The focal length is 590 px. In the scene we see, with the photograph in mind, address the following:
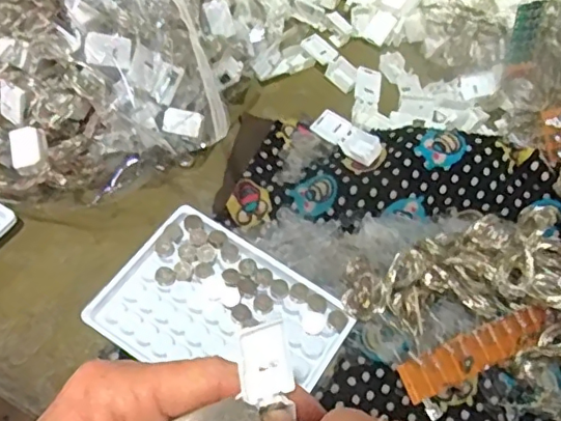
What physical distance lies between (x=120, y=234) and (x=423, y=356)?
0.660ft

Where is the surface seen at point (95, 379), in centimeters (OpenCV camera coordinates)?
(-6.4, 5.8, 20.3)

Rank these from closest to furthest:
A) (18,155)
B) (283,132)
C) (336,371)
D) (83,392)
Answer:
1. (83,392)
2. (336,371)
3. (18,155)
4. (283,132)

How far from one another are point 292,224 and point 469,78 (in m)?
0.205

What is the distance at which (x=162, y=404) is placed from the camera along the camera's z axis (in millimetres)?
208

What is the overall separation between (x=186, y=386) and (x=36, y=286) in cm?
18.4

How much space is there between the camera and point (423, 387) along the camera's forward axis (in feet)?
1.062

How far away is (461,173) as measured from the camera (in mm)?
385

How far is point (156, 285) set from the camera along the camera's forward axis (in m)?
0.349

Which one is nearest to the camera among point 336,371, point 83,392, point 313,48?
point 83,392

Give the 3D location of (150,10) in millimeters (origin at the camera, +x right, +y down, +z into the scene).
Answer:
(-83, -128, 378)

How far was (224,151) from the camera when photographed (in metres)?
0.421

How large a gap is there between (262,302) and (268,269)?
0.020 m

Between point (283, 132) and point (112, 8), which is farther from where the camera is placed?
point (283, 132)

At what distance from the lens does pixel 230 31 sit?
1.405 feet

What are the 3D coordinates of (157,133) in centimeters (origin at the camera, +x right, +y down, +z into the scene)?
(-7.9, -4.9, 37.7)

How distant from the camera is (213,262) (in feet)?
1.170

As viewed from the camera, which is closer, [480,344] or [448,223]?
[480,344]

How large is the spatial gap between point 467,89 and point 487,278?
0.188 meters

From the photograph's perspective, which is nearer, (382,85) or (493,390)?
(493,390)

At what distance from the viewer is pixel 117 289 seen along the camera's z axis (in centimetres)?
34.5

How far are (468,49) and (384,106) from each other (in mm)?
92

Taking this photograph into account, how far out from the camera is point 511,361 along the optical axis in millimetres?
336
